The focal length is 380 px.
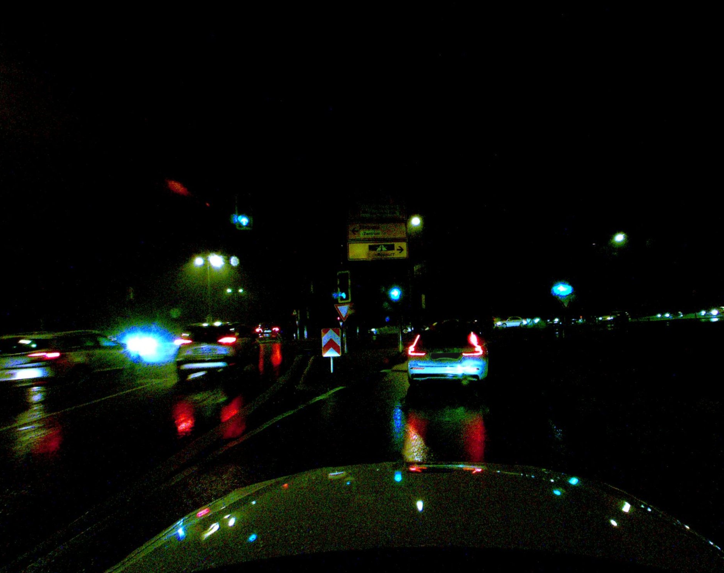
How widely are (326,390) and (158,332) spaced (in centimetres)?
695

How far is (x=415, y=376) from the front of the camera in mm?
7650

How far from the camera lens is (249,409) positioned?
272 inches

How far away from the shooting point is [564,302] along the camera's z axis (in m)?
16.2

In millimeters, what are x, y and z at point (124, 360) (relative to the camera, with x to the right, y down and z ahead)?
(-6757, 2147, 11918)

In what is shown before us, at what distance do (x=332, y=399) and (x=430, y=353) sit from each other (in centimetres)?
214

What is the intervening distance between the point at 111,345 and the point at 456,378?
9627 mm

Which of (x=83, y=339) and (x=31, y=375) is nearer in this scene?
(x=31, y=375)

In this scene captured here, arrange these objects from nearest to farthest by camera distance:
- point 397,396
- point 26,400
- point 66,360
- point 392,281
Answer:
point 397,396
point 26,400
point 66,360
point 392,281

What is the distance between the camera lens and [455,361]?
7.41m

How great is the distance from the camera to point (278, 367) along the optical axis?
13183 mm

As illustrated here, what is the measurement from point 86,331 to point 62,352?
4.88 feet

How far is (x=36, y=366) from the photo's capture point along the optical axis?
8884mm

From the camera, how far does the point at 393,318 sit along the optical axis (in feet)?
169

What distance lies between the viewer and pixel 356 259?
51.9 feet

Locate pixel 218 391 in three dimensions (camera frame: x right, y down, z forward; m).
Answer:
(-3.50, 2.60, 9.84)

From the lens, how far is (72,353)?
9.75 metres

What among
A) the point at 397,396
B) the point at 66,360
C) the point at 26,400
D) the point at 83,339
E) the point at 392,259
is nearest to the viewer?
the point at 397,396

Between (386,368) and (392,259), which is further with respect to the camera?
(392,259)

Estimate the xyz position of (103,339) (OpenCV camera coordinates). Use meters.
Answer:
(-6.95, 1.46, 11.38)

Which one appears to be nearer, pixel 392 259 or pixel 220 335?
pixel 220 335

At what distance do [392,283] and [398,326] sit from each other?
5.17 meters

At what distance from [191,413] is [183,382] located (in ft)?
3.19
